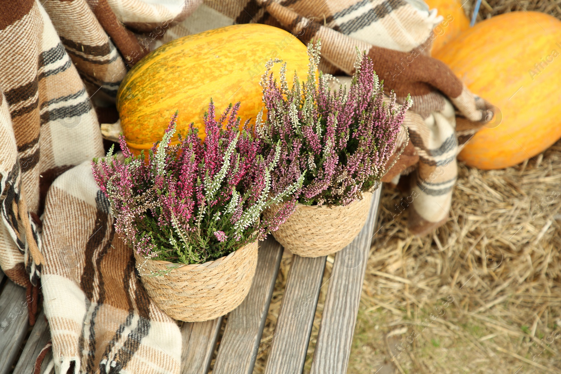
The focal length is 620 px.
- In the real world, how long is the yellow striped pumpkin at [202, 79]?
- 30.8 centimetres
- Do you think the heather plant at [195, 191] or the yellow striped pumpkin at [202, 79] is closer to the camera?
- the heather plant
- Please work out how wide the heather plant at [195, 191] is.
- 25.4 centimetres
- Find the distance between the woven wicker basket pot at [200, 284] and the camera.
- 82.6 centimetres
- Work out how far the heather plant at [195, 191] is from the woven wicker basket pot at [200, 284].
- 12.5 centimetres
